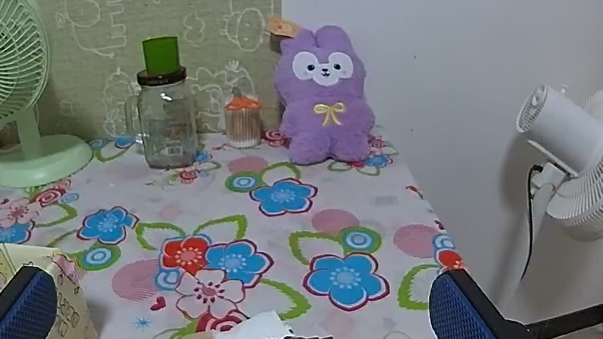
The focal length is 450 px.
> In the camera's image, would moving the purple plush rabbit straight to the right head it toward the white fan?
Yes
> Should the operator aim the camera further right or left to frame the white fan in the middle?
Right
